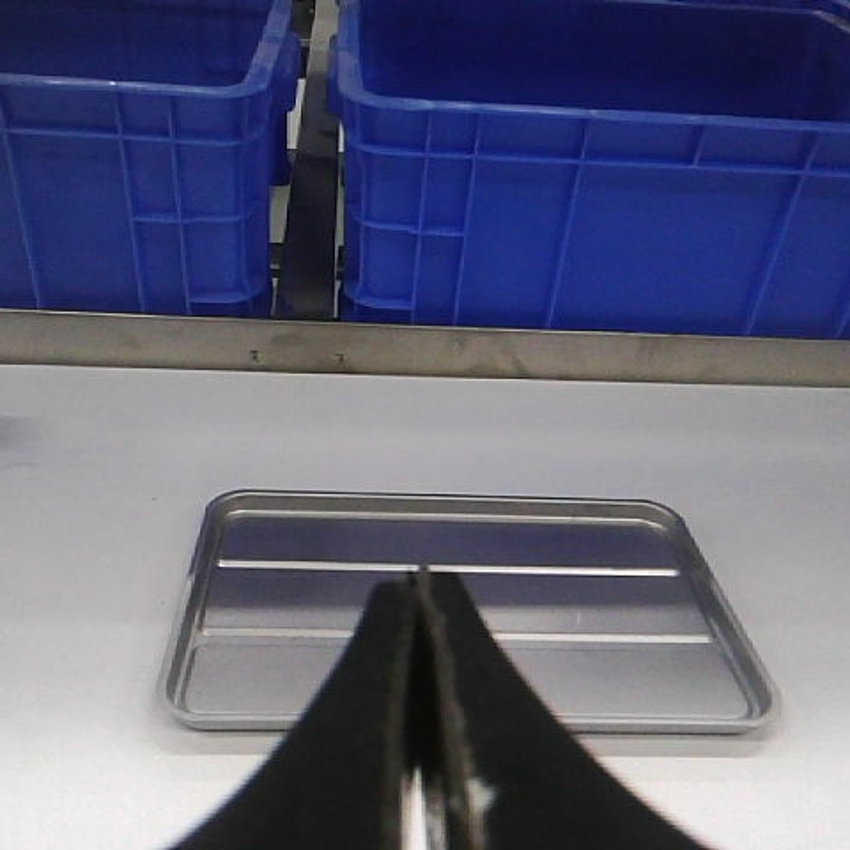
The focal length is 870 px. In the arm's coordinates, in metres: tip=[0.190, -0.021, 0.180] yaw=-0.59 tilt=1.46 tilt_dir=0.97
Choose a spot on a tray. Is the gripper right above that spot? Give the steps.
Tray: at (549, 602)
Spot straight below the gripper: below the image
Offset right in the image ≈ 0.066 m
Offset up in the image ≈ 0.221 m
Image right, in the arm's axes = (cos(yaw), sin(yaw)) = (cos(-0.59), sin(-0.59)) = (0.831, -0.556)
Image up, in the arm's axes = (-sin(yaw), cos(yaw)) = (0.556, 0.831)
Move = offset right × image right + offset up × image up = 0.066 × (0.831, -0.556) + 0.221 × (0.556, 0.831) = (0.178, 0.147) m
New position = tip + move = (0.190, -0.021) + (0.178, 0.147) = (0.368, 0.126) m
Length of the move = √(0.178² + 0.147²) = 0.231 m
Lined up (within 0.02 m)? 0.231 ≥ 0.02, so no
